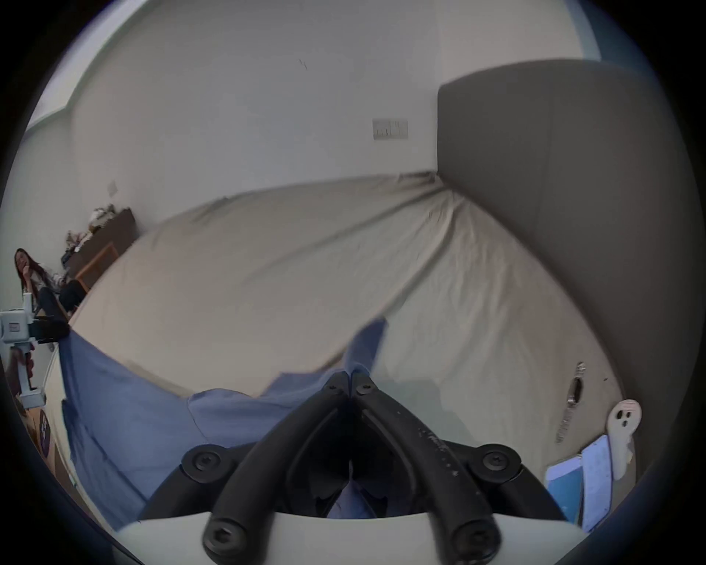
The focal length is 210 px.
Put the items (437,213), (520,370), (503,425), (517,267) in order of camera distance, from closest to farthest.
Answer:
(503,425) → (520,370) → (517,267) → (437,213)

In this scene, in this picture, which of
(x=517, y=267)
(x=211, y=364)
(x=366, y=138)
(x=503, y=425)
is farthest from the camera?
(x=366, y=138)

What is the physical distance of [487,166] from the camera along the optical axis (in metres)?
0.51

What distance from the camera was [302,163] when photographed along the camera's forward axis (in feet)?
3.16

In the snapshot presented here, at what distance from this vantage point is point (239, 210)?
0.82m

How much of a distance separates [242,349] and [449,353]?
304mm

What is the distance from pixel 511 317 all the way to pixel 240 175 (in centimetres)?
131.5

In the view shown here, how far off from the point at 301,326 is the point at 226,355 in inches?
5.23

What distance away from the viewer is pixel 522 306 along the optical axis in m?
0.29

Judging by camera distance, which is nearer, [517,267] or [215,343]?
[215,343]

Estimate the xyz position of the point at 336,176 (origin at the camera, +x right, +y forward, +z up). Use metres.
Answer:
(-0.089, 1.016, 0.563)

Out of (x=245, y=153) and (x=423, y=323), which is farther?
(x=245, y=153)

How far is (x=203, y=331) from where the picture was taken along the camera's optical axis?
314 mm

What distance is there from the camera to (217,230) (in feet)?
2.22

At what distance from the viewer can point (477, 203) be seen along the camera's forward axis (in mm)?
633

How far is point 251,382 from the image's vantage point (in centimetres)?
24.3

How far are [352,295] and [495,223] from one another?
0.50 meters

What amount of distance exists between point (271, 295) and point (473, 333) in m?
0.35

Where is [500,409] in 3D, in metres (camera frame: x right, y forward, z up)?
(0.179, 0.182, -0.154)

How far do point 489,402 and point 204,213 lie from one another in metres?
1.34

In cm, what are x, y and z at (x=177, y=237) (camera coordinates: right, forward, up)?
(-80.8, 72.4, 20.9)

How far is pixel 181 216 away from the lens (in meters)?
1.01

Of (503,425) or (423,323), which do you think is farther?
(423,323)
